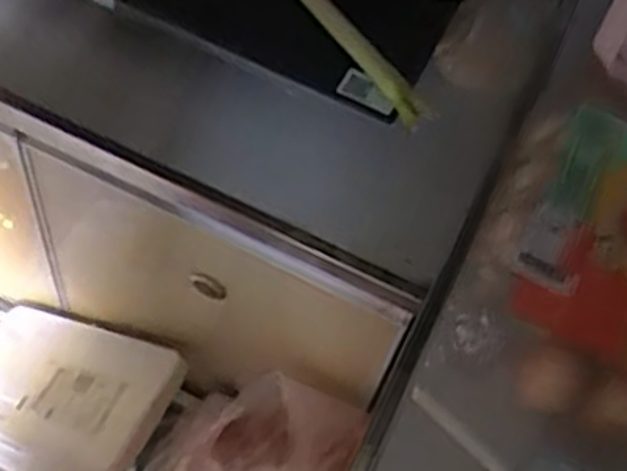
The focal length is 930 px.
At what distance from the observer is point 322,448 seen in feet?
3.167

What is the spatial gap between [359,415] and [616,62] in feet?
1.552

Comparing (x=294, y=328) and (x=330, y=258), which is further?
(x=294, y=328)

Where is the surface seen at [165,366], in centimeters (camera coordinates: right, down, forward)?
(-17.1, 15.2, 110.2)

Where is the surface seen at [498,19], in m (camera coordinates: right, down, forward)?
(0.151, -0.176, 0.745)

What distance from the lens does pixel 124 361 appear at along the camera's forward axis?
3.676ft

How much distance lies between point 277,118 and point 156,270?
13.25 inches

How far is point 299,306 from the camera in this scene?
94.4cm

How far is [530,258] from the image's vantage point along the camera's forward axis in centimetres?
59.1

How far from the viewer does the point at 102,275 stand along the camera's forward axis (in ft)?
3.712

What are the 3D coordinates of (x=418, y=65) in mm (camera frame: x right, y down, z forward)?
(91, -148, 799)

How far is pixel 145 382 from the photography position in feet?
3.637

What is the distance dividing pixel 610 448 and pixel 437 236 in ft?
0.871

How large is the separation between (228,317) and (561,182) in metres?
0.493

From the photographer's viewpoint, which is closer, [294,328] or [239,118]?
[239,118]

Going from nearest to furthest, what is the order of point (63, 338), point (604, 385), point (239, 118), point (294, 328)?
1. point (604, 385)
2. point (239, 118)
3. point (294, 328)
4. point (63, 338)

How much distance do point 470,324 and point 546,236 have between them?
3.17 inches

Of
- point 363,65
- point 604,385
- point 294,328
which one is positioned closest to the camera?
point 604,385

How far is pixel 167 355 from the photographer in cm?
110.7

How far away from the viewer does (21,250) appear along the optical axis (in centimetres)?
124.9

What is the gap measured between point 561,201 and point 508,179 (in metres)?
0.055

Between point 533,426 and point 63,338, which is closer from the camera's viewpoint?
point 533,426

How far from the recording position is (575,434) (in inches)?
23.21
